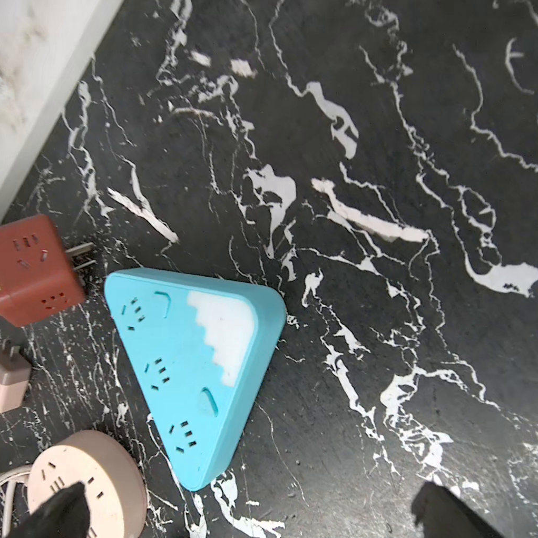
<question>left or right for the socket at (199, 328)
[a] right
[b] left</question>
<answer>[b] left</answer>
<question>how far forward must the claw go to be level with the socket at (199, 328)
[a] 120 millimetres
[b] 55 millimetres</question>
<answer>[a] 120 millimetres</answer>
